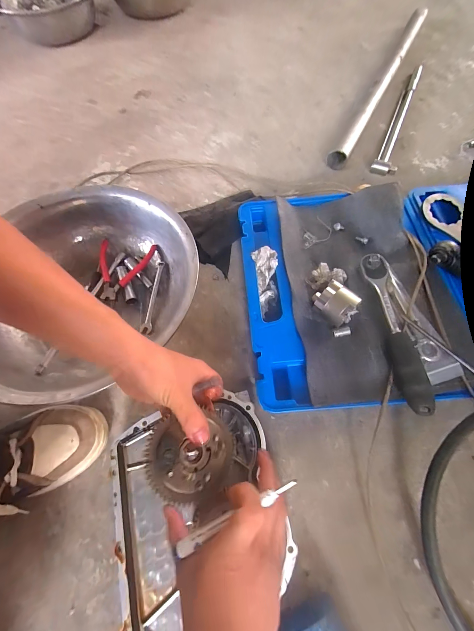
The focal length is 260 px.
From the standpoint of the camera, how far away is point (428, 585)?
0.32 m

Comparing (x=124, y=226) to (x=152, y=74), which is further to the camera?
(x=152, y=74)

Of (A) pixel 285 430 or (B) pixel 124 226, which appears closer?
(A) pixel 285 430

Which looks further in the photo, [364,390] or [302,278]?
[302,278]

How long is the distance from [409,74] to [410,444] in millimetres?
1000

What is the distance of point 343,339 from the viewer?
0.41m

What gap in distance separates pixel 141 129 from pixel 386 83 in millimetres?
686

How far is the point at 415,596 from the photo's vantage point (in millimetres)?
313

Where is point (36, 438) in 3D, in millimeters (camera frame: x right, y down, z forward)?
(-264, 163, 349)

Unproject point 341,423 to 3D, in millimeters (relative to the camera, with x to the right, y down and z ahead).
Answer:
(155, 162, 394)

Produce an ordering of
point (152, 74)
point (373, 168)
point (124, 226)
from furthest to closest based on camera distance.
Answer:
point (152, 74) → point (373, 168) → point (124, 226)

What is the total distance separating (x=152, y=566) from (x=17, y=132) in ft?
3.50

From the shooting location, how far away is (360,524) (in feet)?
1.11

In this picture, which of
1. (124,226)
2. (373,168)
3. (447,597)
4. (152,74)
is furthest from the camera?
(152,74)

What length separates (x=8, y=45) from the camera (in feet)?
3.24

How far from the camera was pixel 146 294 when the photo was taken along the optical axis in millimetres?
498

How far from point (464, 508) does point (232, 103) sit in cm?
102.1

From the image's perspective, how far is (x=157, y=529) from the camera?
323mm

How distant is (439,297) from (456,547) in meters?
0.33

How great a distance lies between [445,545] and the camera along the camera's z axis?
326mm

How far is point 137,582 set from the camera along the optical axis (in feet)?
0.98

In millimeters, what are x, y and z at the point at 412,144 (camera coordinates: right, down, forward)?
(435, -425, 657)

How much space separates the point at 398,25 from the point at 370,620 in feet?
5.04
